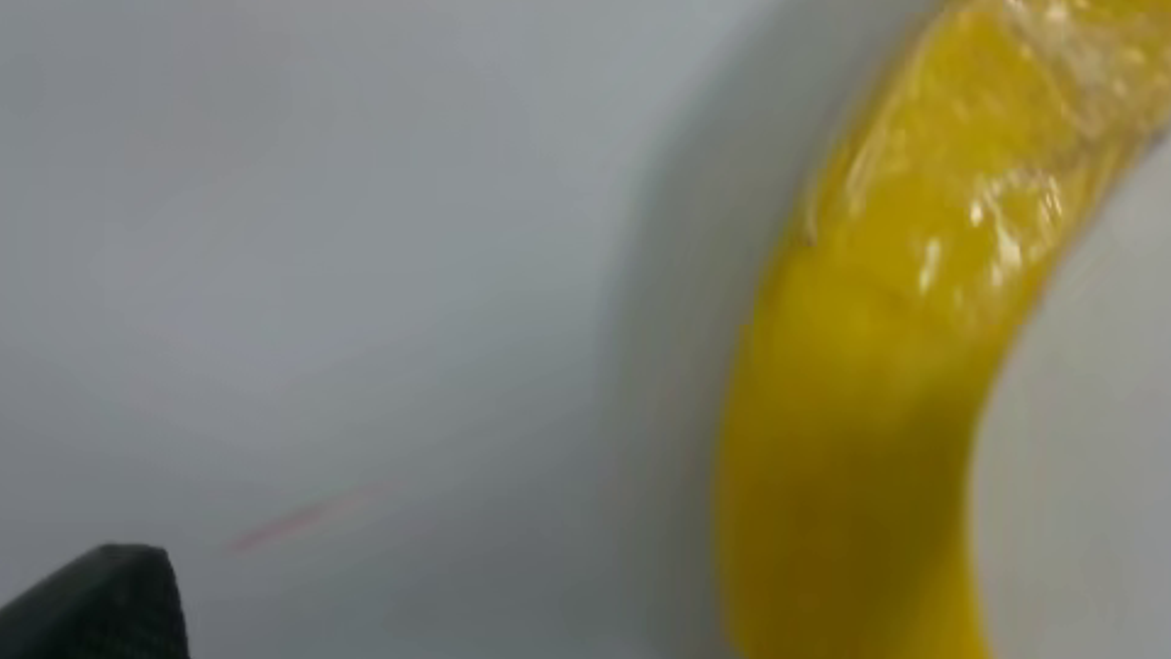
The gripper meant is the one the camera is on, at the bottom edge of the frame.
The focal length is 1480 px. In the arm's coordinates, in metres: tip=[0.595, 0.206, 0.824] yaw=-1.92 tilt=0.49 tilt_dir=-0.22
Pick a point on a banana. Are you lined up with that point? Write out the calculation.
Banana: at (942, 411)
Spot straight below the gripper: (820, 560)
Error right in the picture ≈ 0.015 m
Error up in the picture ≈ 0.017 m
Picture right, in the arm's axes = (cos(yaw), sin(yaw)) = (cos(-1.92), sin(-1.92)) = (-0.342, -0.940)
Picture up, in the arm's axes = (-sin(yaw), cos(yaw)) = (0.940, -0.342)
Move = error right · picture right + error up · picture up = 0.015 · (-0.342, -0.940) + 0.017 · (0.940, -0.342) = (0.011, -0.020) m
Target = tip + move = (0.595, 0.206) + (0.011, -0.020) = (0.606, 0.186) m
Length of the move = √(0.011² + (-0.020)²) = 0.023 m
Lined up (within 0.02 m)? 0.023 ≥ 0.02, so no
